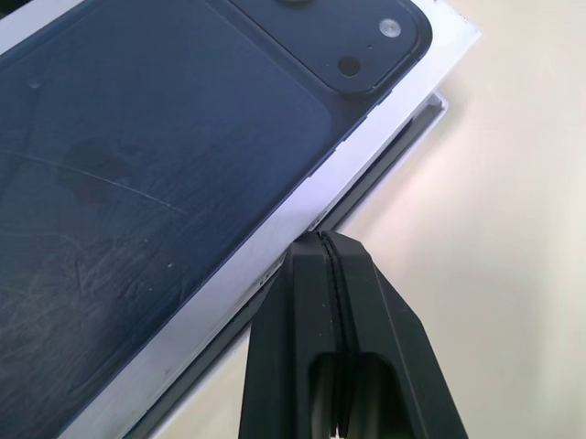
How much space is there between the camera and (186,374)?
0.093m

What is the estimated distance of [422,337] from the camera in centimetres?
6.3

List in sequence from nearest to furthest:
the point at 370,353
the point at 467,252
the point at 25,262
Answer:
the point at 370,353 < the point at 25,262 < the point at 467,252

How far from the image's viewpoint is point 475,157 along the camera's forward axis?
14.7 centimetres

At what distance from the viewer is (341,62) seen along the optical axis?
0.103 metres

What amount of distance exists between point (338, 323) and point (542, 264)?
0.382ft

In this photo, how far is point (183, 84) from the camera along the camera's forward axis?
0.097m

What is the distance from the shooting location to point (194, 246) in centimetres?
8.8

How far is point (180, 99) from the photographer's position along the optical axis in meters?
0.096

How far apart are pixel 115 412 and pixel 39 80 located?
0.275 ft

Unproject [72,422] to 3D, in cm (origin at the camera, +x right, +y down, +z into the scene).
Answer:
(-4.6, 4.3, 7.5)

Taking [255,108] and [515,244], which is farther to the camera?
[515,244]

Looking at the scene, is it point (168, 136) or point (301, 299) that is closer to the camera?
point (301, 299)

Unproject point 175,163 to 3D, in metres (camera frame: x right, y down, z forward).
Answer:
(-0.029, -0.014, 0.092)

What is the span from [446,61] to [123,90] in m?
0.092

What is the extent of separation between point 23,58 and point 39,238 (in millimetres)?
49

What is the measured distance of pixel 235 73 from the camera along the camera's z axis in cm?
10.0
